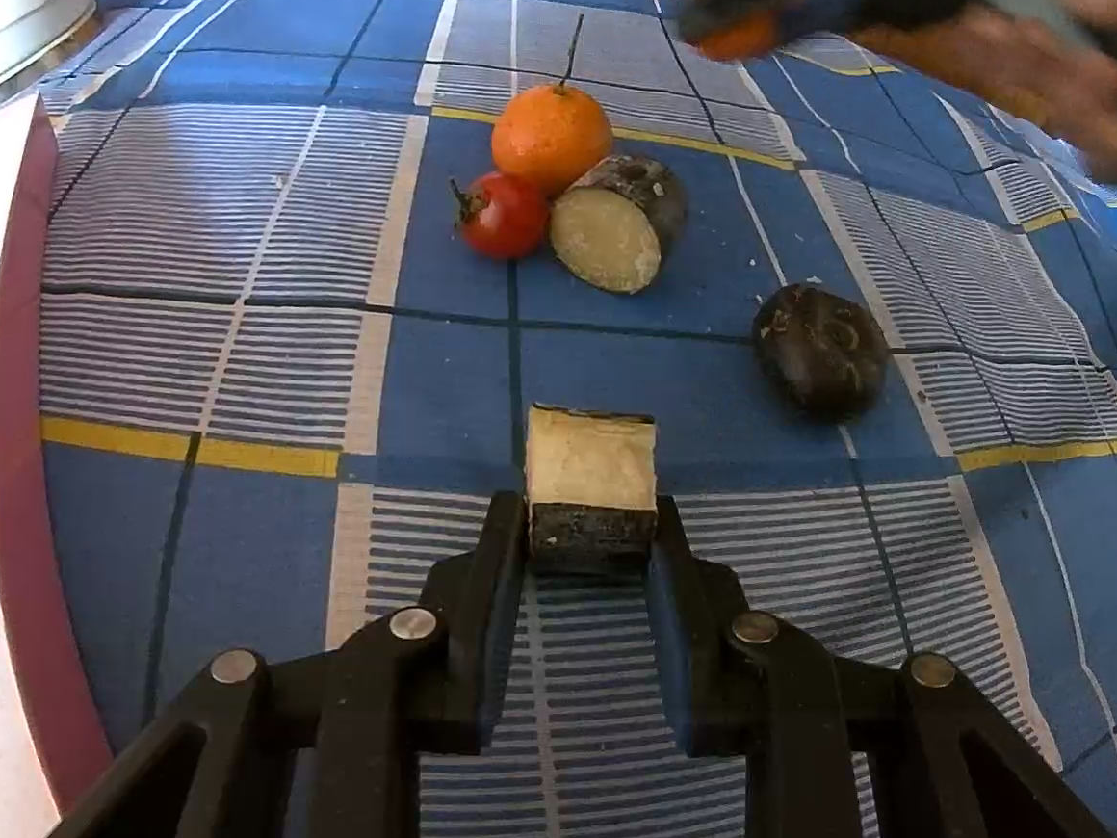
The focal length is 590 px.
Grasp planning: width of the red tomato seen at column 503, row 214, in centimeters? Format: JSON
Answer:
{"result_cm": 2.5}
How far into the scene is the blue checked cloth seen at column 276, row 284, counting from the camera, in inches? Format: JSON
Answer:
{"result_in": 5.8}
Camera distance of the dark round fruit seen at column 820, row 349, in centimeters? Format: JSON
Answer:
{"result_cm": 14.6}
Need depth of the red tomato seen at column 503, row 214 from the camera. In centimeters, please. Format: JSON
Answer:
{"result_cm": 15.9}
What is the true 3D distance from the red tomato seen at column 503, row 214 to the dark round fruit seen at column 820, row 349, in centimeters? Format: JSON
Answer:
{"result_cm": 9.3}
